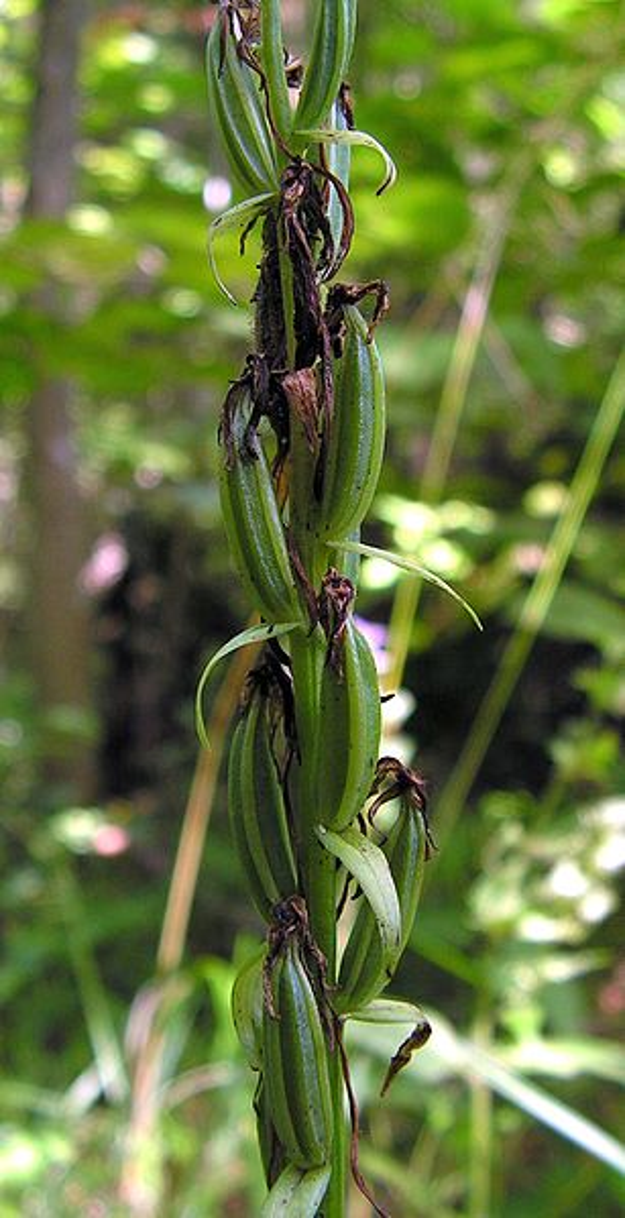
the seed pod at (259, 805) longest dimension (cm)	1.6
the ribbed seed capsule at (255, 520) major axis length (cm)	1.4
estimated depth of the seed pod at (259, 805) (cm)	12.1
